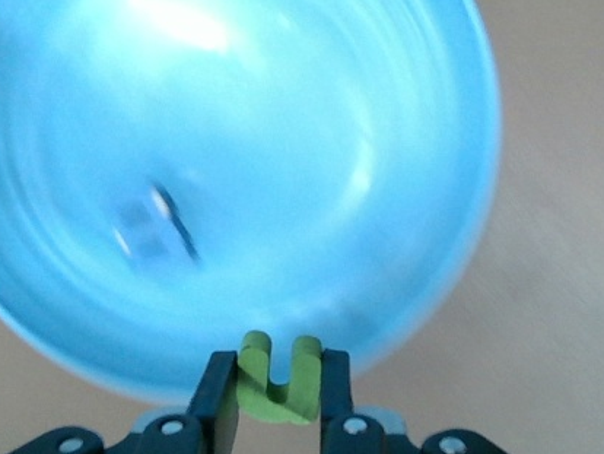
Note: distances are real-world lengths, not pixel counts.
Tell me how far it is between the spot at <18, 149> and the spot at <299, 441>. Tell me briefly.

6.6 inches

Say the depth of the spot at <377, 263>. Answer in a sentence.

I'd estimate 8.7 inches.

What is the Euclidean distance between the spot at <253, 213> and the spot at <327, 142>? Tell me briefly.

About 1.6 inches.

Depth estimate for the spot at <327, 142>, please. Tell me briefly.

Approximately 8.4 inches.

What's the depth of the spot at <288, 224> in this frame? Answer in a sentence.

I'd estimate 8.8 inches.

